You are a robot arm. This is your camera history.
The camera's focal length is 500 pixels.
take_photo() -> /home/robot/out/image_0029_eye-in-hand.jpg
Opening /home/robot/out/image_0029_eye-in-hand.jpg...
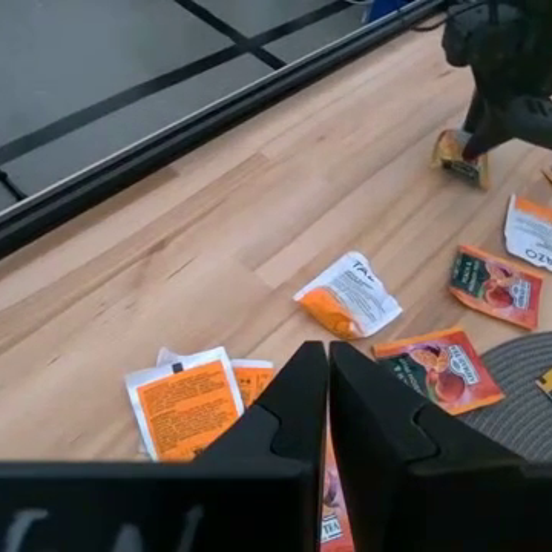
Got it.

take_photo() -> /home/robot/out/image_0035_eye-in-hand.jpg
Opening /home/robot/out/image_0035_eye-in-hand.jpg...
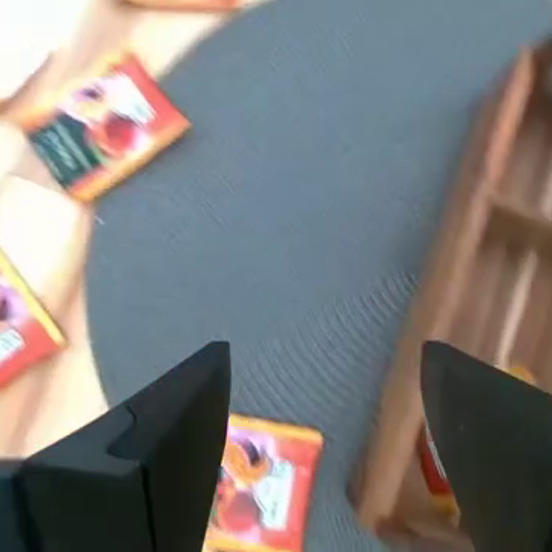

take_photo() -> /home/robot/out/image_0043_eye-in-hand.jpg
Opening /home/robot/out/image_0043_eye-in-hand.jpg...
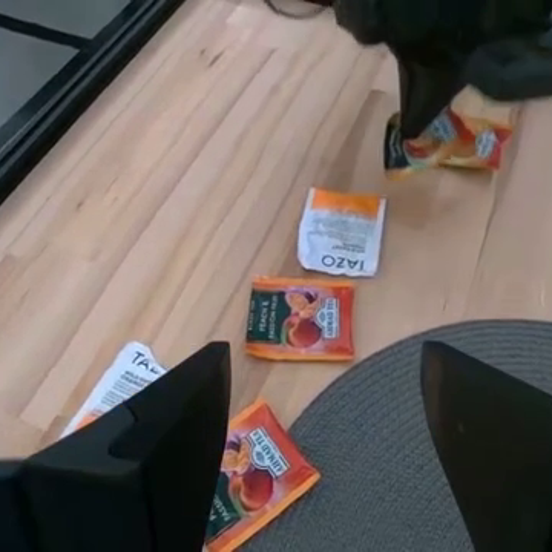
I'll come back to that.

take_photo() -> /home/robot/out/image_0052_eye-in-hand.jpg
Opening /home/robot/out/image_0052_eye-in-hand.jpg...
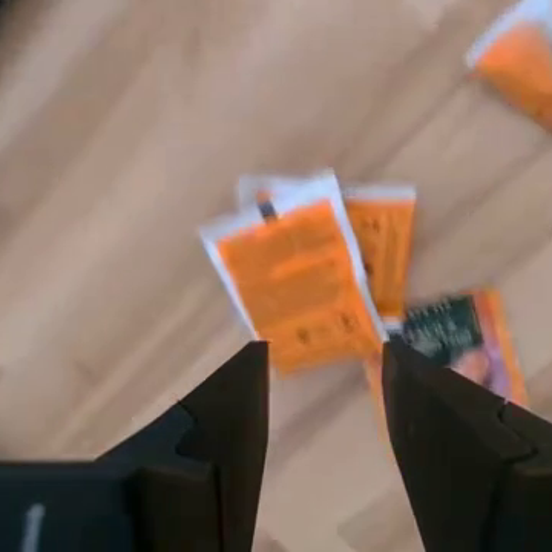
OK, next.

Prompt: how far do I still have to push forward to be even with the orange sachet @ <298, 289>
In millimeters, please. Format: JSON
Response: {"estimate_mm": 110}

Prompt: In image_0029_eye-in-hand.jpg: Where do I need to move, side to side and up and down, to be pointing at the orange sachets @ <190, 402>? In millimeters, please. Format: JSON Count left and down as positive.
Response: {"left_mm": 69, "down_mm": 123}

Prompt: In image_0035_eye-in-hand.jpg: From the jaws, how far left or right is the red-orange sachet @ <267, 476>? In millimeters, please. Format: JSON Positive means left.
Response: {"left_mm": 18}

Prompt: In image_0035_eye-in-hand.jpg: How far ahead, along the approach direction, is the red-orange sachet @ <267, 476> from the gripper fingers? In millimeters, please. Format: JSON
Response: {"estimate_mm": 106}

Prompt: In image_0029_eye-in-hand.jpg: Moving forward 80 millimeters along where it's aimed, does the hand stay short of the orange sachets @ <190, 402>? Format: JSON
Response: {"estimate": true}

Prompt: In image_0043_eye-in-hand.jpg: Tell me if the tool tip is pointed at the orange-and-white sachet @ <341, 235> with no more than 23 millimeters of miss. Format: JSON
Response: {"estimate": false}

